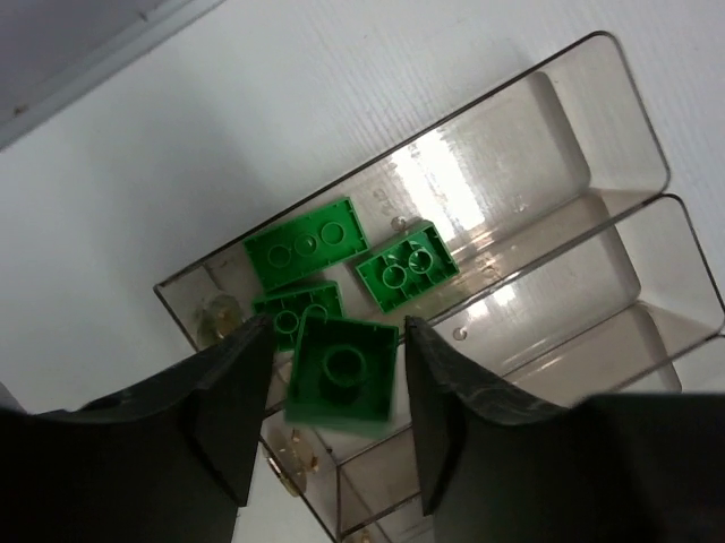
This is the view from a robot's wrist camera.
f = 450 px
<question>Where is the green square lego at (343, 370) left-right relative to the gripper fingers, and how far (mm)? Roughly is fine. Write numbers in words.</question>
<answer>Two millimetres to the right</answer>
